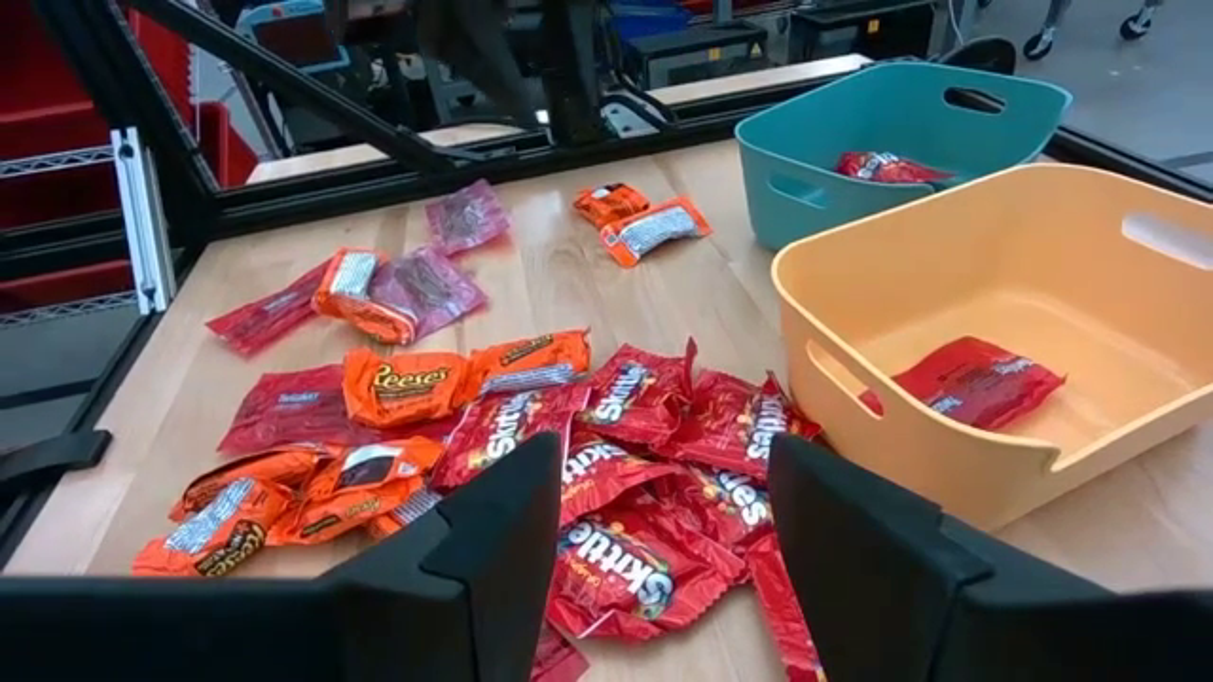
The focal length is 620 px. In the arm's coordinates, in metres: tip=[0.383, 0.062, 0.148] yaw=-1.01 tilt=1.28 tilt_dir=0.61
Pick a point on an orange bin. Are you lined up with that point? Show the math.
Orange bin: pixel (1047, 262)
Spot straight below the gripper: below the image
Gap right in the image ~ 0.221 m
Gap up in the image ~ 0.232 m
Image right, in the arm's axes = (cos(yaw), sin(yaw)) = (cos(-1.01), sin(-1.01)) = (0.532, -0.847)
Image up, in the arm's axes = (-sin(yaw), cos(yaw)) = (0.847, 0.532)
Move = gap right * image right + gap up * image up = 0.221 * (0.532, -0.847) + 0.232 * (0.847, 0.532) = (0.314, -0.064) m
New position = tip + move = (0.383, 0.062) + (0.314, -0.064) = (0.697, -0.002) m
Distance to move = sqrt(0.314**2 + (-0.064)**2) = 0.320 m
Lined up (within 0.02 m)? 0.320 >= 0.02, so no
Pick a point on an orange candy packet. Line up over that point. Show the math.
Orange candy packet: pixel (220, 537)
Spot straight below the gripper: below the image
Gap right in the image ~ -0.212 m
Gap up in the image ~ 0.092 m
Image right, in the arm's axes = (cos(yaw), sin(yaw)) = (cos(-1.01), sin(-1.01)) = (0.532, -0.847)
Image up, in the arm's axes = (-sin(yaw), cos(yaw)) = (0.847, 0.532)
Move = gap right * image right + gap up * image up = -0.212 * (0.532, -0.847) + 0.092 * (0.847, 0.532) = (-0.035, 0.229) m
New position = tip + move = (0.383, 0.062) + (-0.035, 0.229) = (0.348, 0.291) m
Distance to move = sqrt((-0.035)**2 + 0.229**2) = 0.232 m
Lined up before moving (within 0.02 m)? 0.232 >= 0.02, so no
